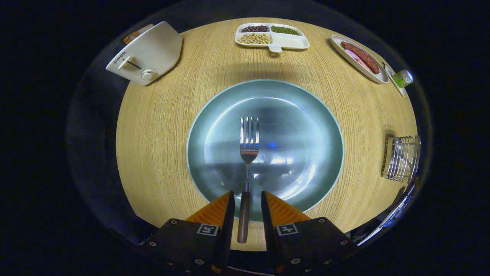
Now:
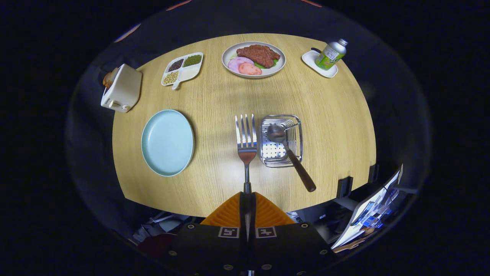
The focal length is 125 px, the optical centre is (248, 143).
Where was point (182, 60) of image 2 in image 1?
[265, 27]
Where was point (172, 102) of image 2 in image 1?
[268, 73]
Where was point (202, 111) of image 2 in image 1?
[335, 104]
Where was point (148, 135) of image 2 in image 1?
[205, 131]
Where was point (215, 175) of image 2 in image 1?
[338, 206]
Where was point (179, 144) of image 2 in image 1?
[298, 160]
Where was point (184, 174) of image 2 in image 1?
hidden
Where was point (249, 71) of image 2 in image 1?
[367, 71]
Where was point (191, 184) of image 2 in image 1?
hidden
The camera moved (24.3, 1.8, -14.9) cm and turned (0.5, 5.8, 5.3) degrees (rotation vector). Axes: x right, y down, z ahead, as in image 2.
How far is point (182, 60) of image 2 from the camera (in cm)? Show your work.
Match in image 1: (265, 27)
Lens distortion: too large to triangulate
Depth by eye ≈ 32.3 cm
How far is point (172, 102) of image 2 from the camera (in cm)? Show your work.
Match in image 1: (268, 73)
Lens distortion: too large to triangulate
Depth by eye ≈ 32.5 cm
